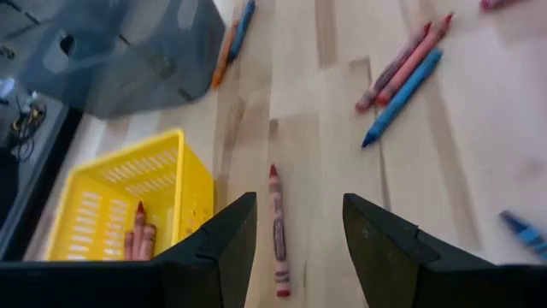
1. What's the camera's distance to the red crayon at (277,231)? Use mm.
about 190 millimetres
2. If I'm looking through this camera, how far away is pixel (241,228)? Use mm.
about 75 millimetres
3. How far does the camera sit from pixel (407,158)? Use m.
about 0.181 metres
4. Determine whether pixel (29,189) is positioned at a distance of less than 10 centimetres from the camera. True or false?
false
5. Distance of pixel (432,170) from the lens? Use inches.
about 6.8 inches
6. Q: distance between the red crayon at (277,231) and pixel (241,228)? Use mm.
about 119 millimetres
